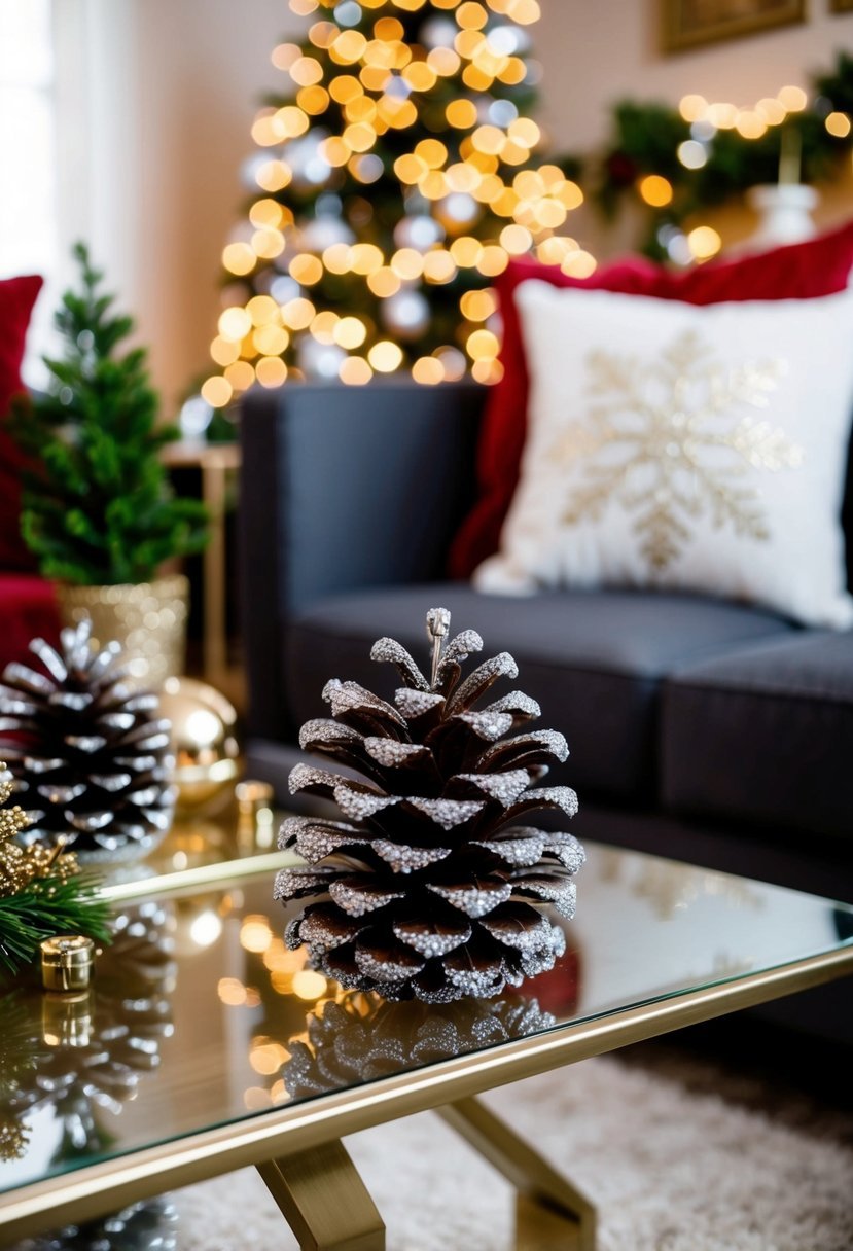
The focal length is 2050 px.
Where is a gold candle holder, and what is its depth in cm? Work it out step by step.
Pixel: (254, 816)
Edge pixels: (253, 780), (254, 850)
Span in the image = sqrt((254 - 253)^2 + (850 - 780)^2) = 70 px
Physical span ≈ 3.4 cm
Depth = focal length * physical span / span in the image = 2050 * 3.4 / 70 = 99.6 cm
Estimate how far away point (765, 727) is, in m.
1.042
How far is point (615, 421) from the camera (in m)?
1.274
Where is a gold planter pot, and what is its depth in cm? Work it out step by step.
Pixel: (135, 623)
Edge pixels: (58, 585), (185, 647)
Span in the image = sqrt((185 - 58)^2 + (647 - 585)^2) = 141 px
Physical span ≈ 9.6 cm
Depth = focal length * physical span / span in the image = 2050 * 9.6 / 141 = 139.6 cm
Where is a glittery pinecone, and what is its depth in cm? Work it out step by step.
Pixel: (429, 833)
Edge pixels: (425, 998), (436, 608)
Span in the image = sqrt((436 - 425)^2 + (998 - 608)^2) = 390 px
Physical span ≈ 14.7 cm
Depth = focal length * physical span / span in the image = 2050 * 14.7 / 390 = 77.3 cm
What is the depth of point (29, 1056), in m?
0.733
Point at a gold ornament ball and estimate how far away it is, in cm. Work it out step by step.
Pixel: (201, 741)
Edge pixels: (191, 678), (209, 802)
Span in the image = sqrt((209 - 191)^2 + (802 - 678)^2) = 125 px
Physical span ≈ 6.2 cm
Depth = focal length * physical span / span in the image = 2050 * 6.2 / 125 = 101.7 cm
